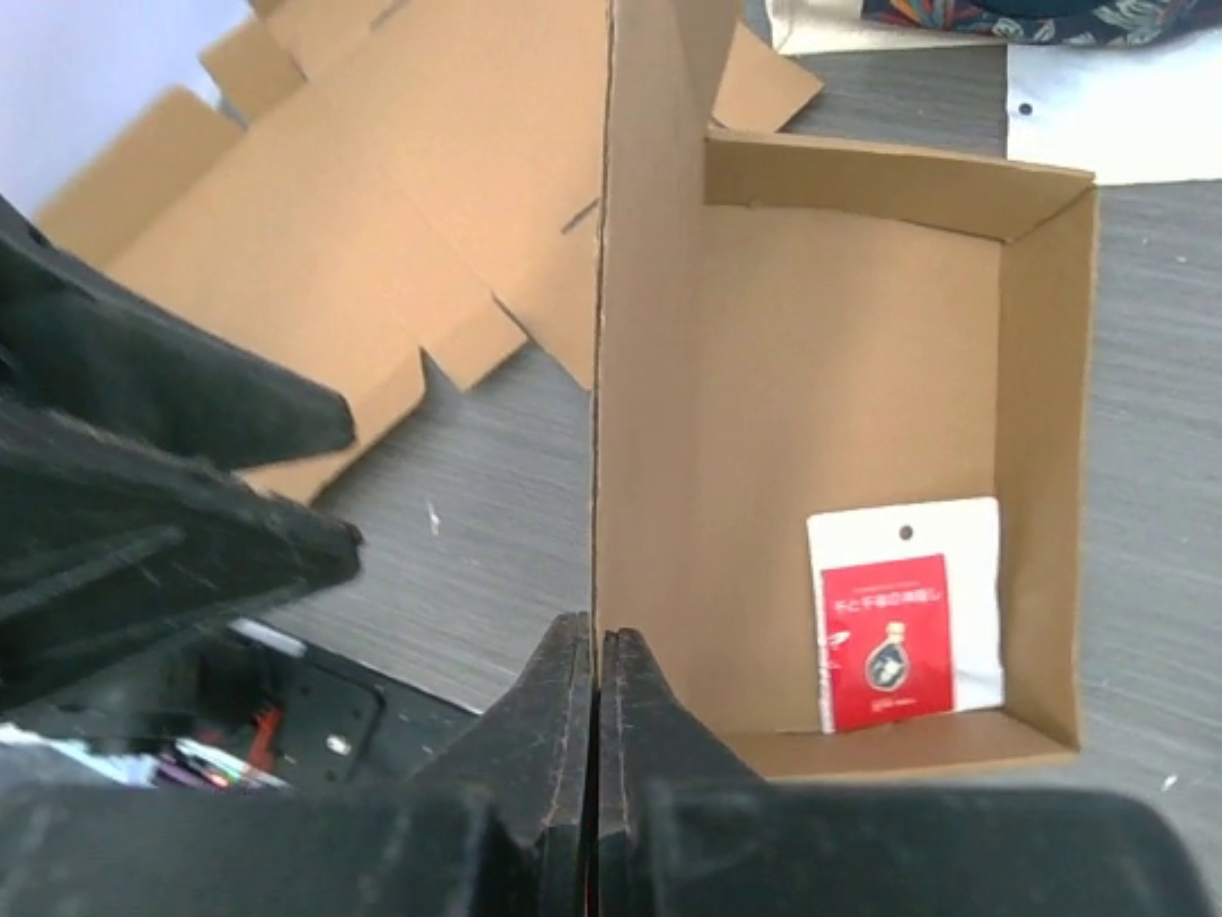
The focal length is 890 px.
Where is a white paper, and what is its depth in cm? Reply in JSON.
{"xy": [1148, 114], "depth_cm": 49.7}
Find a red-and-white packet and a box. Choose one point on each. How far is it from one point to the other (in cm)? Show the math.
Red-and-white packet: pixel (909, 615), depth ≈ 37.9 cm
Box: pixel (848, 326), depth ≈ 36.4 cm
Offset across the image ≈ 12.4 cm
Depth offset = 37.9 - 36.4 = 1.5 cm
Distance = √(offset across the image² + depth offset²) = √(12.4² + 1.5²) = 12.5 cm
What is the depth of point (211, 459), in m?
0.229
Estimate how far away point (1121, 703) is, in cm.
43.8
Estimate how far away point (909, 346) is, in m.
0.373
